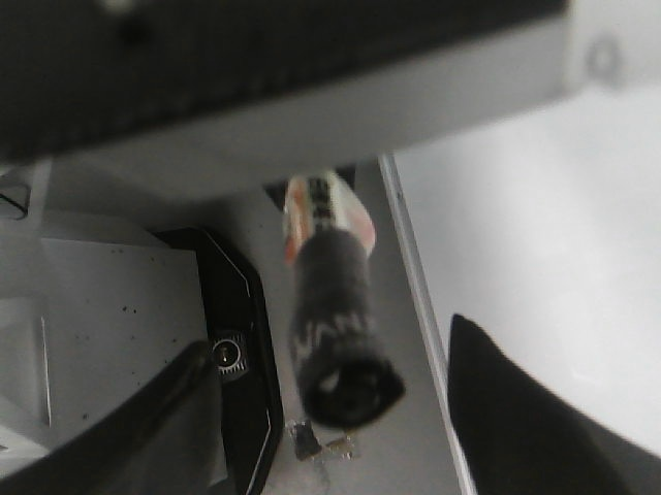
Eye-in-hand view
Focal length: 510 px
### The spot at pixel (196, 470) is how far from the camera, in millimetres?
Around 96 millimetres

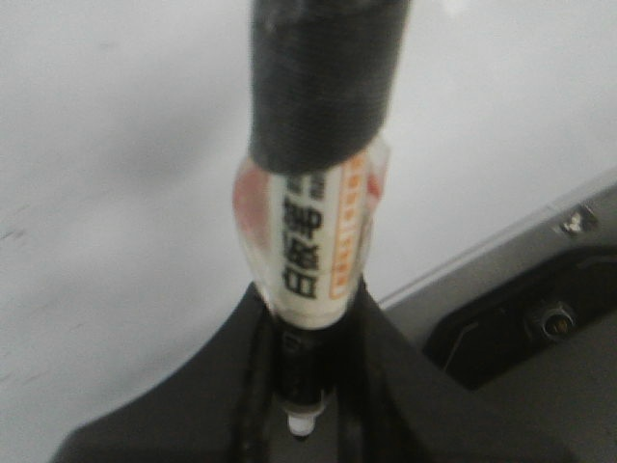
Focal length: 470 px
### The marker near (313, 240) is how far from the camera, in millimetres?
Around 84 millimetres

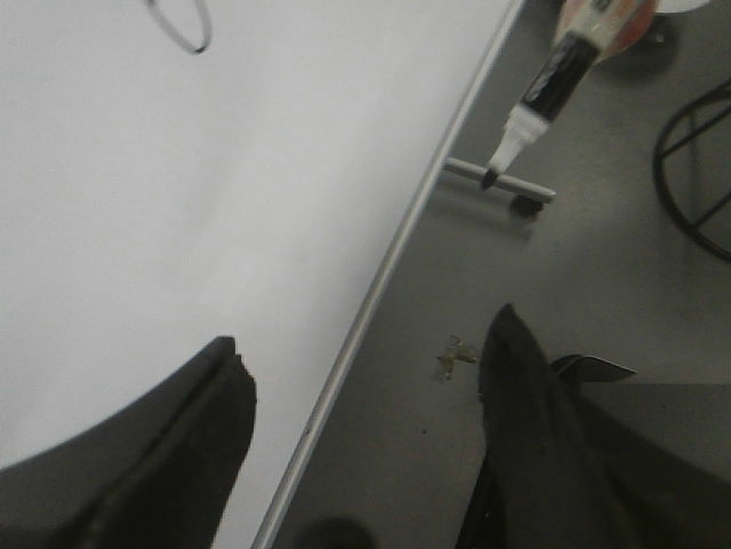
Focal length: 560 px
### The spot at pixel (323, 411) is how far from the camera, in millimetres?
Around 435 millimetres

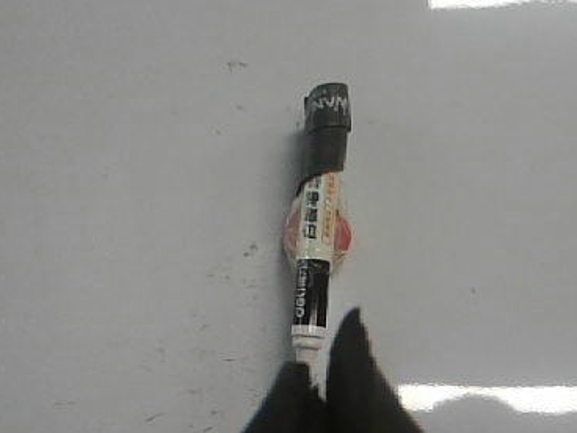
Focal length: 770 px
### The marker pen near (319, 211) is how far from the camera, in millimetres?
Around 327 millimetres

